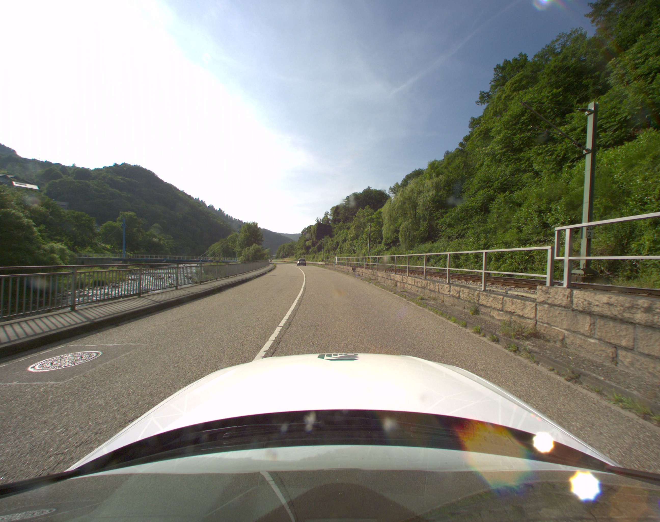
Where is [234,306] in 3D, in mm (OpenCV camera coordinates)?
(-3422, 1591, 8449)

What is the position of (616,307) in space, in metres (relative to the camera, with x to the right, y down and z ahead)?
(3.69, 0.61, 3.23)

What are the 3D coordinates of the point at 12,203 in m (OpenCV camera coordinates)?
(-51.37, -8.82, 39.32)

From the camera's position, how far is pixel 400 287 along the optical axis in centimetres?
1206

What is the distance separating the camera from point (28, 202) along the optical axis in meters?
40.6

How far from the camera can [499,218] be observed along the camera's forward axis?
2070 centimetres

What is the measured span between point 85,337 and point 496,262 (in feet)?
62.2

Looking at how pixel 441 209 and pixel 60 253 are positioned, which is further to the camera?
pixel 60 253

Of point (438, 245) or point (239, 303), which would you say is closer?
point (239, 303)

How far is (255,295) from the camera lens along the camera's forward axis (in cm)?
1133

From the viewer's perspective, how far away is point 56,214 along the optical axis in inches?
3124

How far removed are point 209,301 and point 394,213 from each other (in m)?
31.3

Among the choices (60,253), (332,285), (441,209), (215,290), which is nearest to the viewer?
(215,290)

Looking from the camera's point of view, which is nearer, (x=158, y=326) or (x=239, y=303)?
(x=158, y=326)

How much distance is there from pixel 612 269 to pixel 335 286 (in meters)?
11.8

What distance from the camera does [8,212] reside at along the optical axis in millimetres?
32101

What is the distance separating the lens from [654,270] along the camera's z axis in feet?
27.7

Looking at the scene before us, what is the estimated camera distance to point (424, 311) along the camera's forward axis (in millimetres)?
7235

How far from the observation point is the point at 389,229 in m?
38.1

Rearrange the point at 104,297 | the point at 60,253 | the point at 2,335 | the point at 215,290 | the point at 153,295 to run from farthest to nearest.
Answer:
1. the point at 60,253
2. the point at 215,290
3. the point at 153,295
4. the point at 104,297
5. the point at 2,335

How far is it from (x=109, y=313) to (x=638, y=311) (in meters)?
10.3

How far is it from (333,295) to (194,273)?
7895mm

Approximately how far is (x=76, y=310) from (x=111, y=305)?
2.71ft
